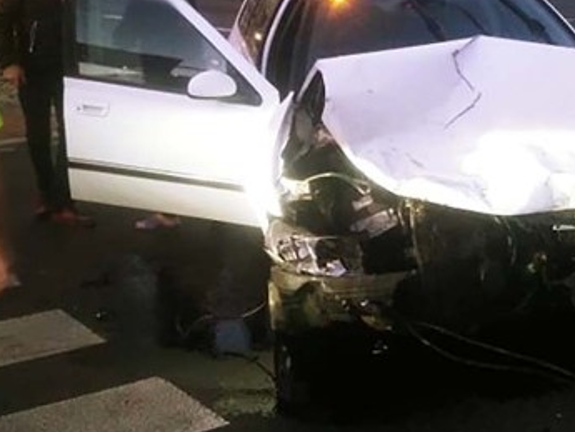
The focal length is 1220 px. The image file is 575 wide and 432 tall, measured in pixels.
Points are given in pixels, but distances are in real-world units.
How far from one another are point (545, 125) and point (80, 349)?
2386 mm

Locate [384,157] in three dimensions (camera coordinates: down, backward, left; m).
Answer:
(-0.24, -4.95, -0.39)

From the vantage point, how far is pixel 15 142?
10.9m

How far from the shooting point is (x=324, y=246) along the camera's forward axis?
15.8 feet

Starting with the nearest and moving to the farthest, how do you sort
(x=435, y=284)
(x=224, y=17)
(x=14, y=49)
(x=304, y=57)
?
(x=435, y=284) < (x=304, y=57) < (x=14, y=49) < (x=224, y=17)

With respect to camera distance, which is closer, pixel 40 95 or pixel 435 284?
pixel 435 284

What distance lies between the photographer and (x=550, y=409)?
4827mm

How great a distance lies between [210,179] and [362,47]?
107cm

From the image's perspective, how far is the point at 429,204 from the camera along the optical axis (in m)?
4.78

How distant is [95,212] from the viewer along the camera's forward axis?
839cm

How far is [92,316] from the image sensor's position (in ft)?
20.5

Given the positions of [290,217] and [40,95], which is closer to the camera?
[290,217]

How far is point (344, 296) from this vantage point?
4.69 meters

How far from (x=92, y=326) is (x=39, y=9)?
2.41 metres

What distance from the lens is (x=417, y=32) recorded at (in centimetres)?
650

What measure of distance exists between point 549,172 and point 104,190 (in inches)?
115

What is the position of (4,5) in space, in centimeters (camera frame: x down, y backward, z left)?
(-131, -763, 177)

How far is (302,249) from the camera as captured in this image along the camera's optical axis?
484 centimetres

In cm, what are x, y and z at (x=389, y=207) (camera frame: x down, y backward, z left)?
(-3, -492, -41)

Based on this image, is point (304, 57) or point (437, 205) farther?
point (304, 57)

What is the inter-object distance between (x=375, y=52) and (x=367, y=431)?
6.86 feet

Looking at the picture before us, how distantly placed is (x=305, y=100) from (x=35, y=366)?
1.73 metres

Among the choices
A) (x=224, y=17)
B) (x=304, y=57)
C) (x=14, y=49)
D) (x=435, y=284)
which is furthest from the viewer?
(x=224, y=17)
